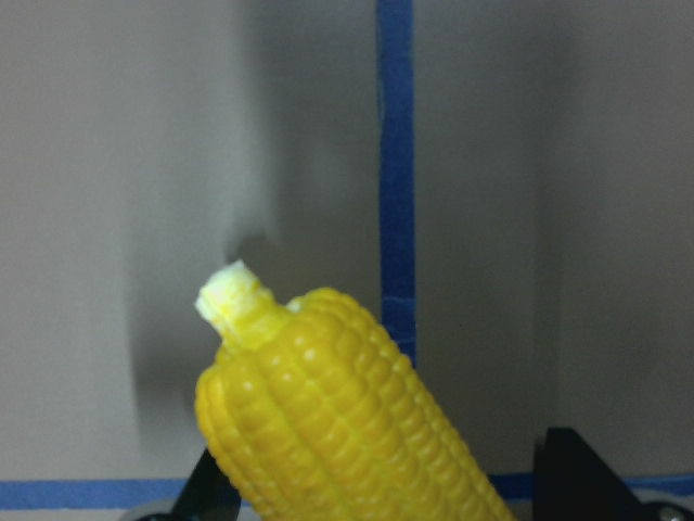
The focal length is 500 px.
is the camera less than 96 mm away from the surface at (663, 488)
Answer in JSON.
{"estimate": false}
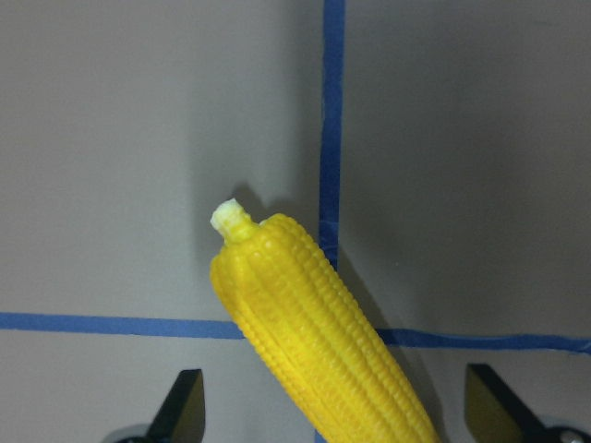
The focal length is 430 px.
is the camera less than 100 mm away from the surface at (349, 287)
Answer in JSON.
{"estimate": false}
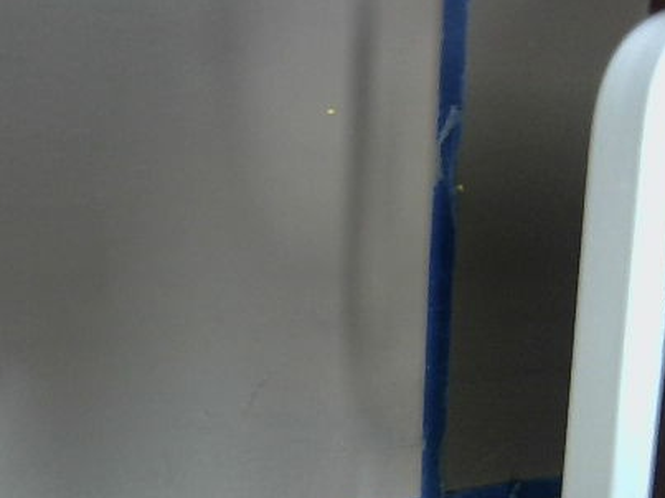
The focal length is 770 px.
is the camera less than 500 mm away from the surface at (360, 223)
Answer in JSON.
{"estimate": true}
